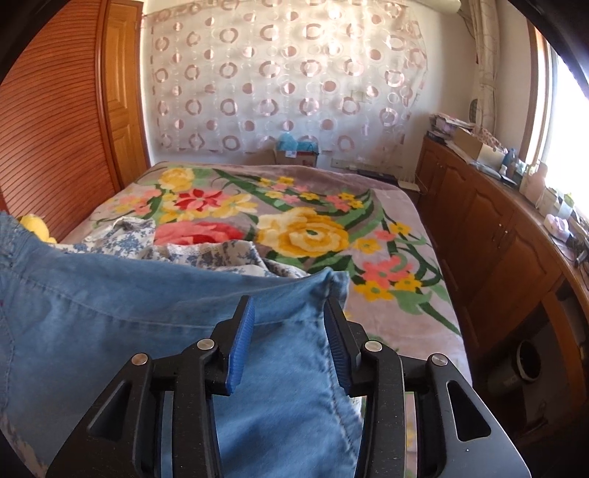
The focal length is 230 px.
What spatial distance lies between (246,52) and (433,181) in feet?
5.513

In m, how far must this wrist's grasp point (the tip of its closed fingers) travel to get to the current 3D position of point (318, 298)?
0.062

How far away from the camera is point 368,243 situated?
71.0cm

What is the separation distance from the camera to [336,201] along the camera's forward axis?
91.6cm

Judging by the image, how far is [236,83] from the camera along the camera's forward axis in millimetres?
1379

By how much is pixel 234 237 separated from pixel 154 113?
1769 mm

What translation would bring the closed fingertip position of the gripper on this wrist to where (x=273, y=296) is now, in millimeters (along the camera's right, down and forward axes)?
(-13, 7, 52)

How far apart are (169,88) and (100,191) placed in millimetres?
1163

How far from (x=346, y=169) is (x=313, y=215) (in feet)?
3.505

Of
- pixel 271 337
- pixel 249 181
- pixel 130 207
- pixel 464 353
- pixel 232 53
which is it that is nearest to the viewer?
pixel 271 337

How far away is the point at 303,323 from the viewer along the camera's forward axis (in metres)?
0.166

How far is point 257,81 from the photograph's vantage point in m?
1.368

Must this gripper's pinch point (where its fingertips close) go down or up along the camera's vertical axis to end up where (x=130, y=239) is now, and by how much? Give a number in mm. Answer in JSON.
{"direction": "up", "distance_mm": 49}

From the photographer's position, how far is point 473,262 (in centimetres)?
90.1

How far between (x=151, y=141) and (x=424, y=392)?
2380mm

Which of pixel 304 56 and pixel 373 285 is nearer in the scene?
pixel 373 285

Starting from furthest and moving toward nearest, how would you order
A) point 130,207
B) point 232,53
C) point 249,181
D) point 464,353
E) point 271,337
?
1. point 232,53
2. point 249,181
3. point 130,207
4. point 464,353
5. point 271,337

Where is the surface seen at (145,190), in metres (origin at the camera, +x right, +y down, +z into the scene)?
(-0.684, -0.257, 0.912)

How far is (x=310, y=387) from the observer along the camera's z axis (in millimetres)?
131

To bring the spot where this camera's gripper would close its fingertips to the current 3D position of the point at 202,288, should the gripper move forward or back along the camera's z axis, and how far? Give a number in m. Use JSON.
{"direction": "forward", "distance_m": 0.066}

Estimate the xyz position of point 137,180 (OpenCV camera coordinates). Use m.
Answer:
(-0.817, -0.346, 1.006)

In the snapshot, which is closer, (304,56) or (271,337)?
(271,337)

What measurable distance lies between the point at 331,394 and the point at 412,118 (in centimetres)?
188.0

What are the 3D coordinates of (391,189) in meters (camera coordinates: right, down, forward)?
(0.534, -0.281, 1.058)

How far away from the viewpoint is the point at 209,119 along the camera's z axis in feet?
5.185

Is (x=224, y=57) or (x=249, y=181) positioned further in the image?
(x=224, y=57)

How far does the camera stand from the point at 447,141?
45.54 inches
